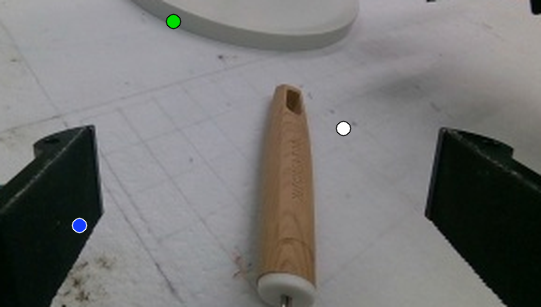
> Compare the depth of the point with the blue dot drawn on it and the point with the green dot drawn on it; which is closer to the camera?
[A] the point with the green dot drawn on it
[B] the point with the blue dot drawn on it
B
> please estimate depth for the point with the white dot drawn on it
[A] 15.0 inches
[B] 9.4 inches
B
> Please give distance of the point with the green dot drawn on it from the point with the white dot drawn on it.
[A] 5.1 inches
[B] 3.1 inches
A
